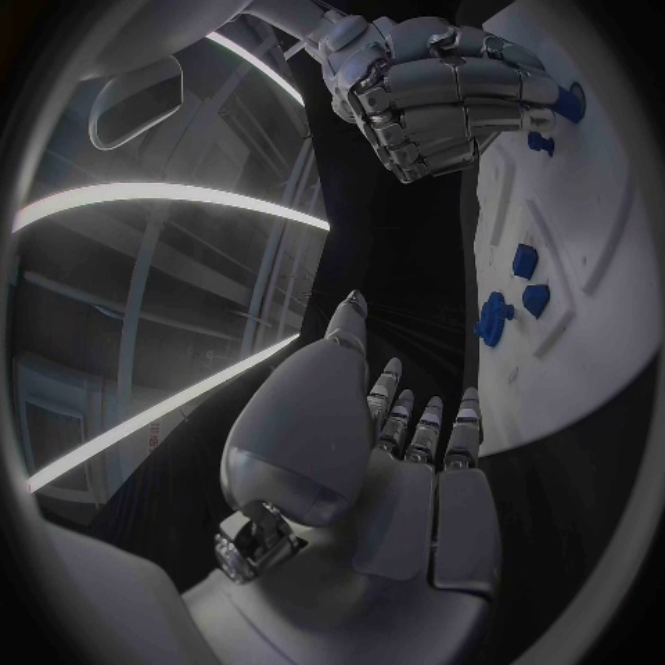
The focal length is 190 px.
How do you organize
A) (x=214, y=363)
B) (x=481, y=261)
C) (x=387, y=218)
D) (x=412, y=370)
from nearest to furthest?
(x=481, y=261), (x=412, y=370), (x=387, y=218), (x=214, y=363)

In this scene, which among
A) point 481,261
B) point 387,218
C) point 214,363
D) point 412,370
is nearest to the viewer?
point 481,261

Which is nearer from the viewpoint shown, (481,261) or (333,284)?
(481,261)

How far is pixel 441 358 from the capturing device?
3.087 feet

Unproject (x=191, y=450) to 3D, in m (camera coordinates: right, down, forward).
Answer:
(-0.712, 0.467, 0.710)

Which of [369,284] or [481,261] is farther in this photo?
[369,284]

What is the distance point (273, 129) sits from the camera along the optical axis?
84.23 inches

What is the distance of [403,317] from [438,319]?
0.220 metres

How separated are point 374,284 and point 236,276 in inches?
69.03

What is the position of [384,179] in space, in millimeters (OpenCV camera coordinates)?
(360, -898, 1162)

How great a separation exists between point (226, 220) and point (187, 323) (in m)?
1.081

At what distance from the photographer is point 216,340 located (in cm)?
212.0

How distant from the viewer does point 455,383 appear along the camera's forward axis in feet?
2.793

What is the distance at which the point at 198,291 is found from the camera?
71.19 inches

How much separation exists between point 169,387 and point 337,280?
2217 mm

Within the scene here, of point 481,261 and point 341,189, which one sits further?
point 341,189

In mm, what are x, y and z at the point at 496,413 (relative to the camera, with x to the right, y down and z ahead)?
(172, 68, 149)

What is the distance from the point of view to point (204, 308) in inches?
74.79

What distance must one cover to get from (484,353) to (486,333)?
46mm

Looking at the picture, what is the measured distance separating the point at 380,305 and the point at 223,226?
1977 millimetres

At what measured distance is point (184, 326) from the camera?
1.736m

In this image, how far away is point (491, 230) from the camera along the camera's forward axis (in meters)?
0.189

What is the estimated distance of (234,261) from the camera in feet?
6.935
